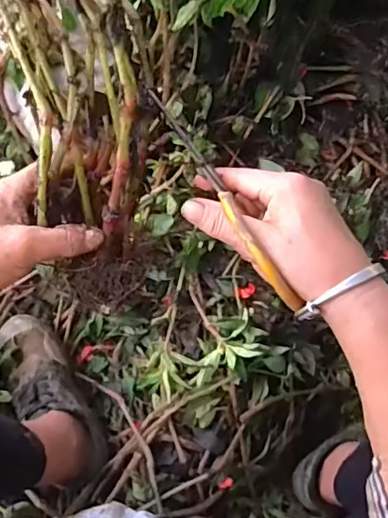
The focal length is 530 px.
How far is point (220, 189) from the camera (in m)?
0.339
